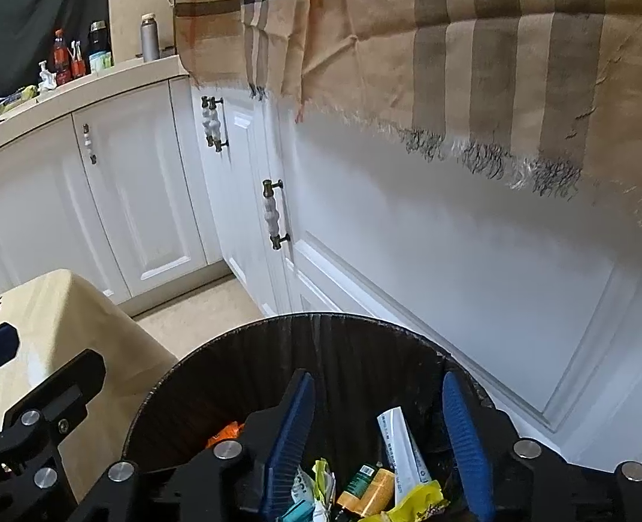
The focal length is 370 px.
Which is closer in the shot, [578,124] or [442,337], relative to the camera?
[578,124]

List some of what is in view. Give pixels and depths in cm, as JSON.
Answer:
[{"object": "trash bin", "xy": [312, 330], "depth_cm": 33.2}]

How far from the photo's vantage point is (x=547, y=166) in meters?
0.147

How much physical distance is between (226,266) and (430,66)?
1.218 meters

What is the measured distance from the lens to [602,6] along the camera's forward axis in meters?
0.090

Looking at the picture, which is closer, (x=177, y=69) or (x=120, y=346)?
(x=120, y=346)

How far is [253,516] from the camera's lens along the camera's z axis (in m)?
0.062

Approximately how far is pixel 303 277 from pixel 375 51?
1.480 feet

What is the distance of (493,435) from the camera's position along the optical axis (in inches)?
2.94

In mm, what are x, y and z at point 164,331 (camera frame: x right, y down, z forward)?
(-533, 223, 1153)

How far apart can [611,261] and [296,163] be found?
1.327 ft

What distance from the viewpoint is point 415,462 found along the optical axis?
0.911 ft

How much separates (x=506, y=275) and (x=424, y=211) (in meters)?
0.091

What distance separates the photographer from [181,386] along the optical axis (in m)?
0.299

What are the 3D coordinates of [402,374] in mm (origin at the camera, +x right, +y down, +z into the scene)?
(70, 100, 309)

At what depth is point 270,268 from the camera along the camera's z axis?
0.775m

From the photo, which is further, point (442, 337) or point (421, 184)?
point (442, 337)

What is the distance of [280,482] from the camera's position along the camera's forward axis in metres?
0.074
